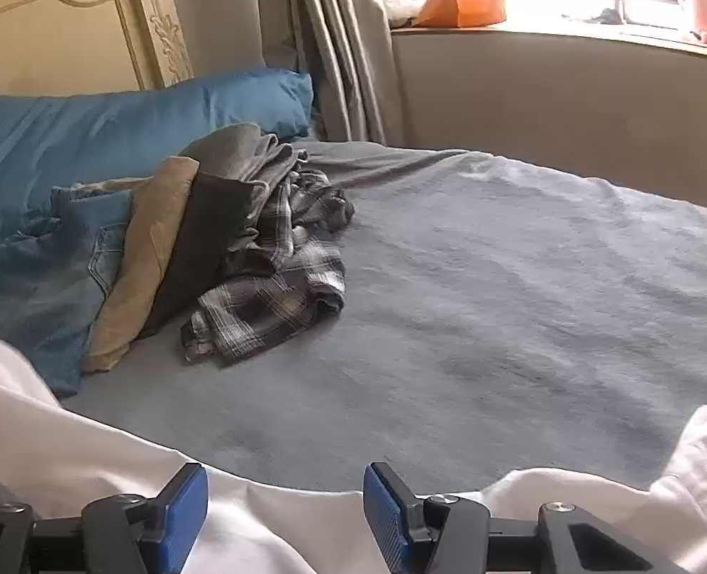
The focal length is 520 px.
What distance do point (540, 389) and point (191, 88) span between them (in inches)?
31.23

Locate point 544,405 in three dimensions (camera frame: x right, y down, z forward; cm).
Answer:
(12.9, 7.5, 33.1)

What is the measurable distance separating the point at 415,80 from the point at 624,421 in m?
1.353

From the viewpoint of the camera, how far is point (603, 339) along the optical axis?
0.379m

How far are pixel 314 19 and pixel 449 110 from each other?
1.486 ft

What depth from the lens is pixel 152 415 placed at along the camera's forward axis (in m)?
0.376

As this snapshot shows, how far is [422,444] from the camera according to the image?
0.318 metres

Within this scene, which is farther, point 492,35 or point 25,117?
point 492,35

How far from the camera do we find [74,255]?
0.491 metres

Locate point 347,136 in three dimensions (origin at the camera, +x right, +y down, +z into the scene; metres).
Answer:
(-0.009, -0.402, 1.373)

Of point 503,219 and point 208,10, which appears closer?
point 503,219

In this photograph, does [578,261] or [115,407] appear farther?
[578,261]

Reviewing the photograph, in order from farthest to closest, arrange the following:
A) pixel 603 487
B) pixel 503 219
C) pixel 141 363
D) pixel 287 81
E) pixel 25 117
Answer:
pixel 287 81, pixel 25 117, pixel 503 219, pixel 141 363, pixel 603 487

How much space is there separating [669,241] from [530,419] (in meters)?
0.314

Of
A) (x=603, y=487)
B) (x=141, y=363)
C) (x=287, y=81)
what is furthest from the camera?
(x=287, y=81)

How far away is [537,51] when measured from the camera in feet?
3.965

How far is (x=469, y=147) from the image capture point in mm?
1453

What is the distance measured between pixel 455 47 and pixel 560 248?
1052 millimetres

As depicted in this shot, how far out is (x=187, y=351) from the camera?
43.9 cm

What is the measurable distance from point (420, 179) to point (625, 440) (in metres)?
0.479

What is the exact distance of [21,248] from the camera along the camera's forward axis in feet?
1.667

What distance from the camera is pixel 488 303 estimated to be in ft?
1.437

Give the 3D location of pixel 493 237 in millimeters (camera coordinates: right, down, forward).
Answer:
(148, -53, 542)
